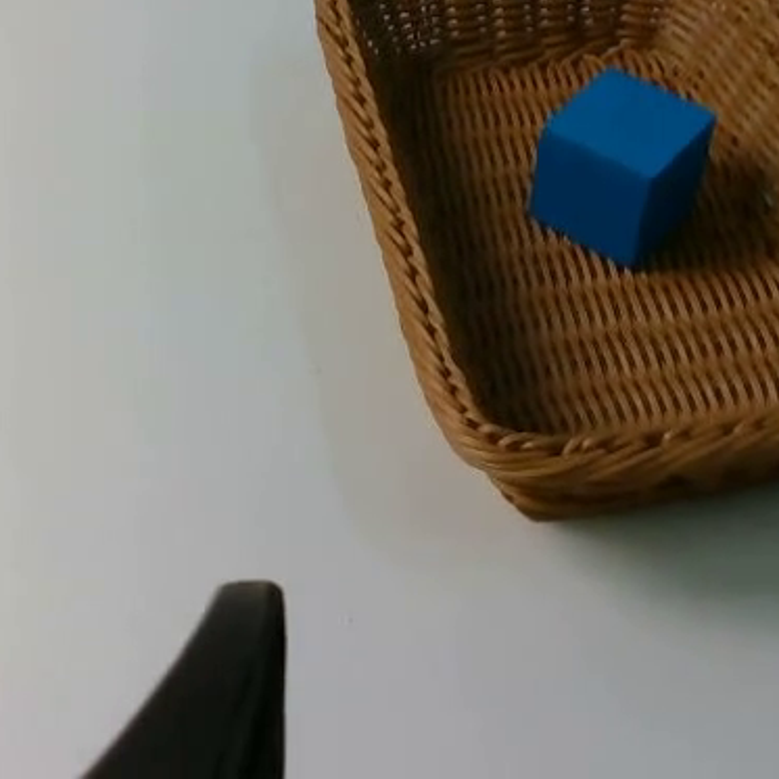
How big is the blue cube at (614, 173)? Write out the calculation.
Actual size ≈ 7.1 cm
Edge pixels: (581, 245), (656, 86)
Size in pixels = √((656 - 581)² + (245 - 86)²) = 176 px
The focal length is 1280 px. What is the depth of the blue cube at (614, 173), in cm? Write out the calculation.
Distance from the camera = focal length · actual size / size in pixels = 1280 · 7.1 / 176 = 51.6 cm
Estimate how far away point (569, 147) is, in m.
0.507
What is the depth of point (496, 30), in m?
0.618
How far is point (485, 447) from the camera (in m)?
0.405
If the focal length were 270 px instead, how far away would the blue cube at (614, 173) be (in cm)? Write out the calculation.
Distance from the camera = focal length · actual size / size in pixels = 270 · 7.1 / 176 = 10.9 cm
